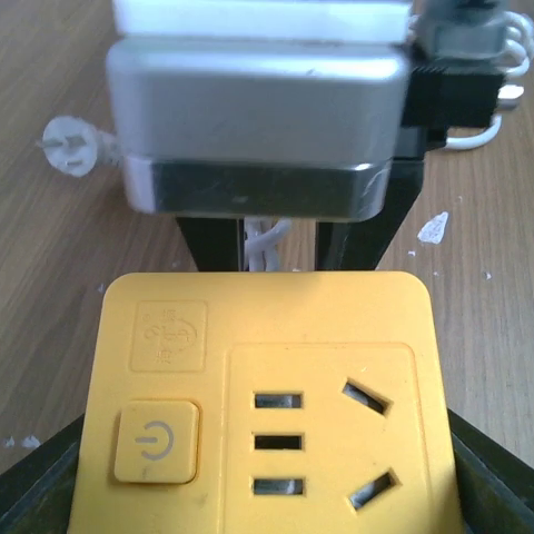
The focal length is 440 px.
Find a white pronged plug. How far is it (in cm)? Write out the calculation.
Pixel: (66, 148)
Opposite edges: (66, 174), (91, 124)
Apparent span = √((91 - 66)² + (174 - 124)²) = 56 px
Real span ≈ 3.3 cm
Distance = focal length × real span / apparent span = 440 × 3.3 / 56 = 25.9 cm
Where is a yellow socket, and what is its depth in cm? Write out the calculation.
Pixel: (266, 412)
Opposite edges: (87, 402), (445, 402)
Apparent span = 445 - 87 = 358 px
Real span ≈ 5.8 cm
Distance = focal length × real span / apparent span = 440 × 5.8 / 358 = 7.1 cm
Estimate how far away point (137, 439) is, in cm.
6.7
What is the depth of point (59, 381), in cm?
21.7
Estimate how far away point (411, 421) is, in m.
0.068
